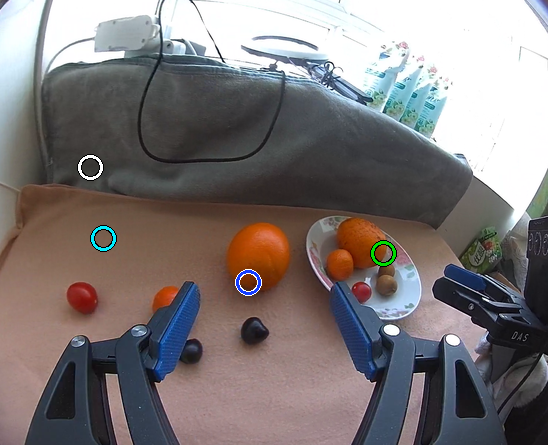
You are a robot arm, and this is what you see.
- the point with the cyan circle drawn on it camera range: 0.22 metres
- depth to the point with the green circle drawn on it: 0.27 metres
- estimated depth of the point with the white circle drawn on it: 0.24 metres
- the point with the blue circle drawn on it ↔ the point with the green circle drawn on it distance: 0.18 metres
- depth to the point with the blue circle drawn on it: 0.21 metres
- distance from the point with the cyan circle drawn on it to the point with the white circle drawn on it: 0.12 metres
